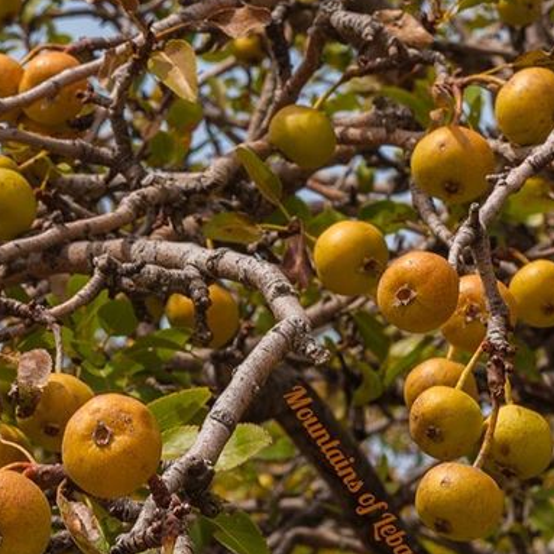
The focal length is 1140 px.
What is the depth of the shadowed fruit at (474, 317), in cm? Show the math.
Edge pixels: (497, 282), (471, 352)
Real size ≈ 14.0 cm
Size in the image = √((497 - 471)² + (352 - 282)²) = 75 px
Distance = focal length × real size / size in the image = 1140 × 14.0 / 75 = 212.8 cm
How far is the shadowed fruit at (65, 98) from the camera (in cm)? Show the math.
Edge pixels: (53, 49), (53, 130)
Real size ≈ 18.6 cm
Size in the image = 130 - 49 = 81 px
Distance = focal length × real size / size in the image = 1140 × 18.6 / 81 = 261.8 cm
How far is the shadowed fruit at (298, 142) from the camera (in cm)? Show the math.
Edge pixels: (267, 138), (337, 138)
Real size ≈ 16.1 cm
Size in the image = 337 - 267 = 70 px
Distance = focal length × real size / size in the image = 1140 × 16.1 / 70 = 262.2 cm
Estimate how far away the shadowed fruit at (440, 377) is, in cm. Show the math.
Edge pixels: (402, 389), (474, 378)
Real size ≈ 13.1 cm
Size in the image = √((474 - 402)² + (389 - 378)²) = 73 px
Distance = focal length × real size / size in the image = 1140 × 13.1 / 73 = 204.6 cm
